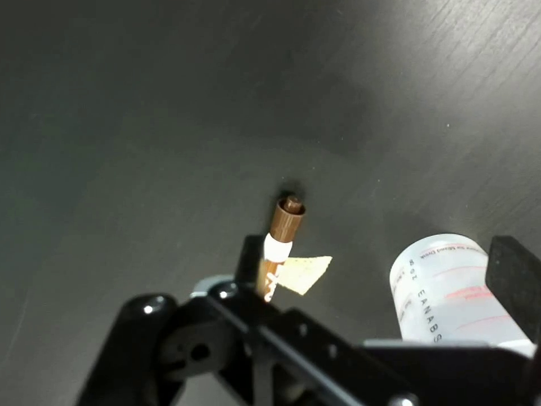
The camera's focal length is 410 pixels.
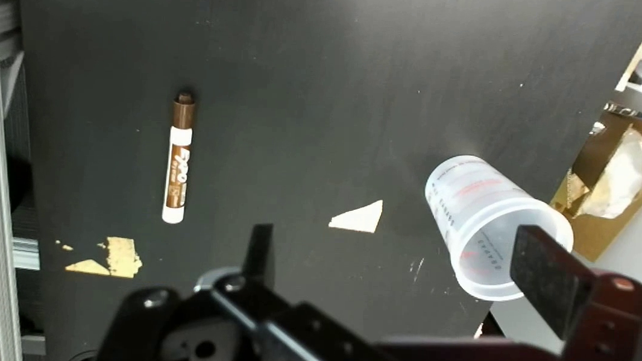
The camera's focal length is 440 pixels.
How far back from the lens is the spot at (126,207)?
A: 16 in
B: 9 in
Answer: A
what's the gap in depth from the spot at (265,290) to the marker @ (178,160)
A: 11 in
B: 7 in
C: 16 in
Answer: A
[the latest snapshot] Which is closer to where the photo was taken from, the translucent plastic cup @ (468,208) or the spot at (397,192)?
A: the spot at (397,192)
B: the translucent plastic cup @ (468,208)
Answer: B
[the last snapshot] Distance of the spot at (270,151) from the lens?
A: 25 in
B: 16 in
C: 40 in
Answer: B
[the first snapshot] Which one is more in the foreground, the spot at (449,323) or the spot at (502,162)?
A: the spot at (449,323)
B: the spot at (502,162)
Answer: A
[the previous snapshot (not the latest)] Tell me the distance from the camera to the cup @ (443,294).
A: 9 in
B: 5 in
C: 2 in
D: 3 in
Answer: A
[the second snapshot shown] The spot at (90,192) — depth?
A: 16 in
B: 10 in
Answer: A
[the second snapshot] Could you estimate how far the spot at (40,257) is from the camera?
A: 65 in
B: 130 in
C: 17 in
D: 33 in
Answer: C
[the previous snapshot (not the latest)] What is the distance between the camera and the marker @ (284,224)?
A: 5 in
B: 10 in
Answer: B
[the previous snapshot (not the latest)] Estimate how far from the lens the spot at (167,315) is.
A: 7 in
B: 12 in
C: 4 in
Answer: C
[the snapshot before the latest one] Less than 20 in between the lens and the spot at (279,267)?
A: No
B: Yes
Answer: B
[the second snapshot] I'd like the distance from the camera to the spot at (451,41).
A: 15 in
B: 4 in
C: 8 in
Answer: A
